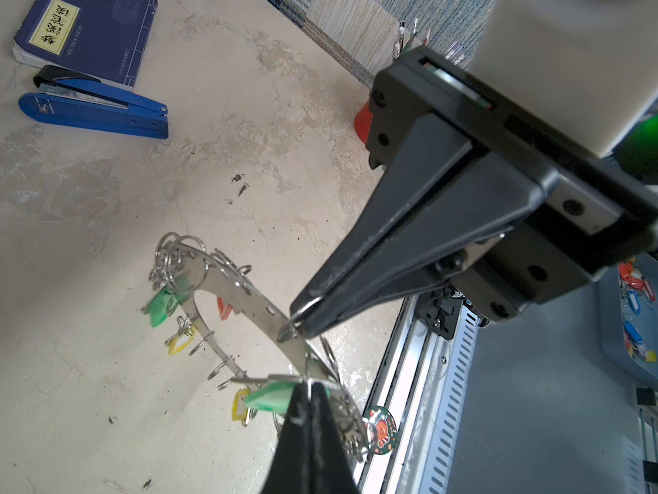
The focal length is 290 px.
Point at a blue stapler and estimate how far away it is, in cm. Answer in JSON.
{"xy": [72, 101], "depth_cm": 34.9}
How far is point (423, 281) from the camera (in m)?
0.126
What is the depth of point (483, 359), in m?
0.470
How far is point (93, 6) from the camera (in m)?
0.431
